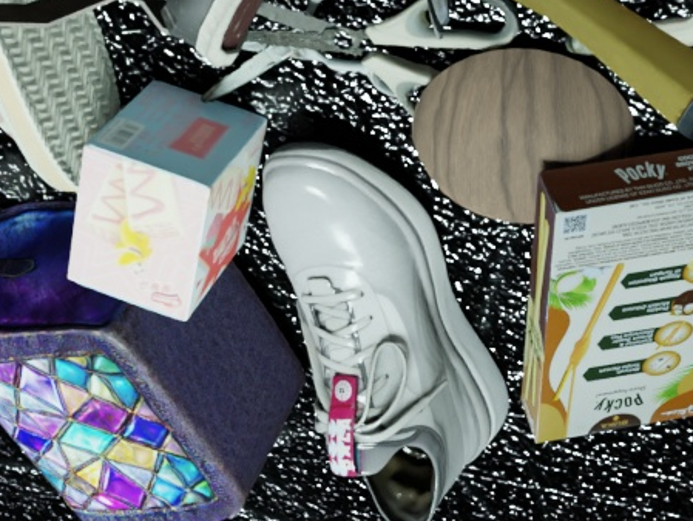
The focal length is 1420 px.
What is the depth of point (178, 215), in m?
0.786
